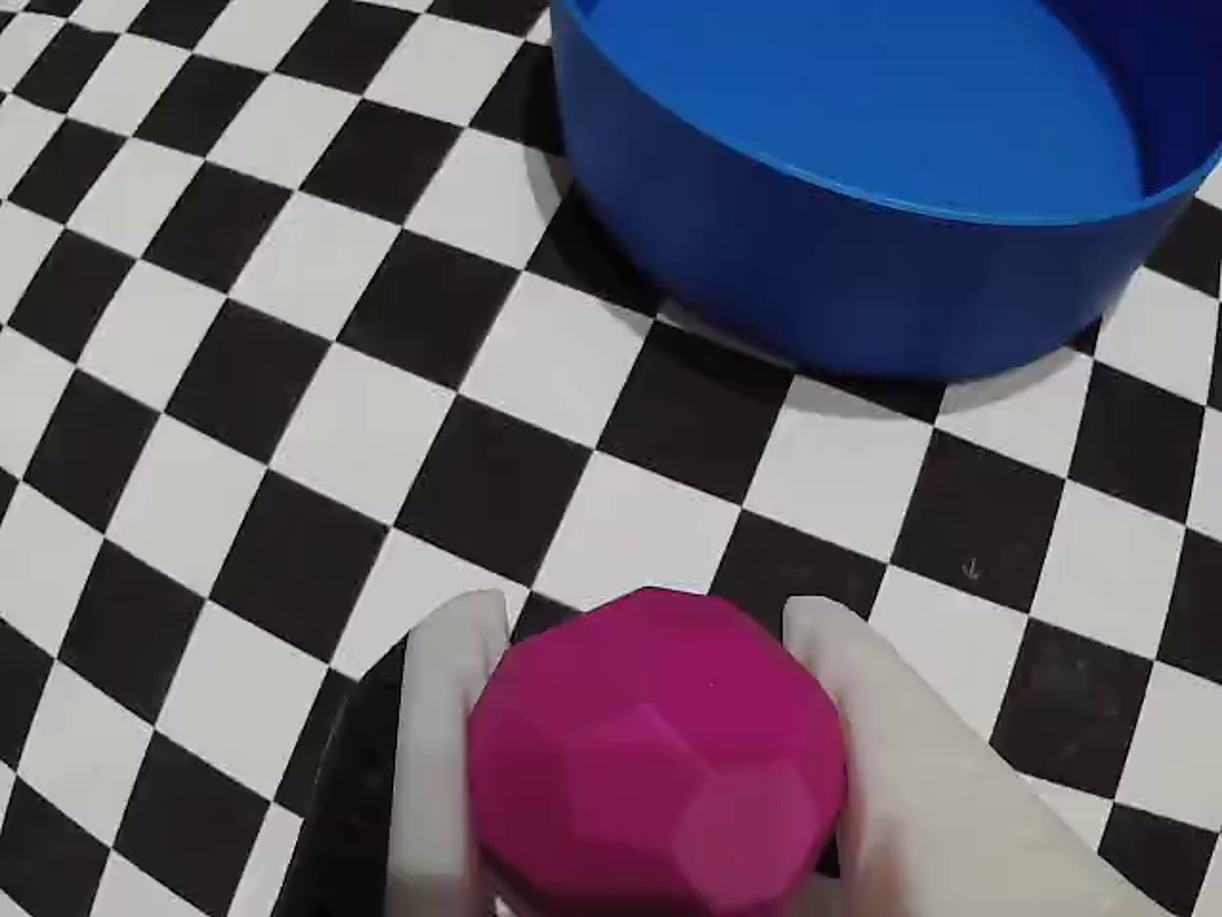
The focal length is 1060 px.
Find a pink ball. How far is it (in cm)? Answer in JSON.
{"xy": [655, 768], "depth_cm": 7.5}
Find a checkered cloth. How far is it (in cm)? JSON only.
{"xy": [337, 371], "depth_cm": 13.8}
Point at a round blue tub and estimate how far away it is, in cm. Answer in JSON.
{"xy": [1058, 123], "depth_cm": 15.8}
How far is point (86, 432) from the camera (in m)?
0.133
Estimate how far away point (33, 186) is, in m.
0.147
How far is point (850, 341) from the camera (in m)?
0.130
